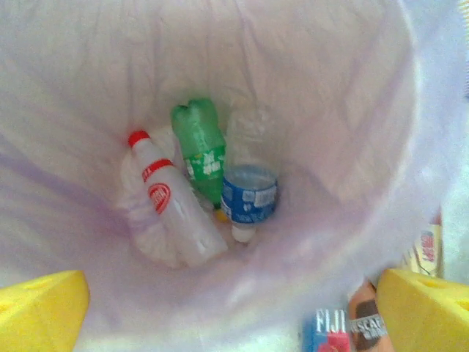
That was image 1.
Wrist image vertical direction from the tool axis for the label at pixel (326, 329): down
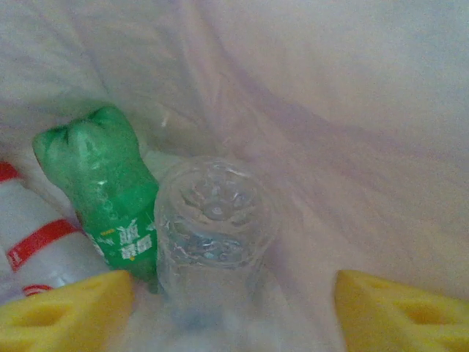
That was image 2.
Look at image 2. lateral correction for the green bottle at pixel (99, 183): left
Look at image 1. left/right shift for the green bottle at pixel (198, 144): left 3.8 cm
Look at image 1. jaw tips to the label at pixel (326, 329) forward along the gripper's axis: 14.5 cm
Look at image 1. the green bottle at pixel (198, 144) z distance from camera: 35.0 cm
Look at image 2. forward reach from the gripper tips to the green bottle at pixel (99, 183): 9.1 cm
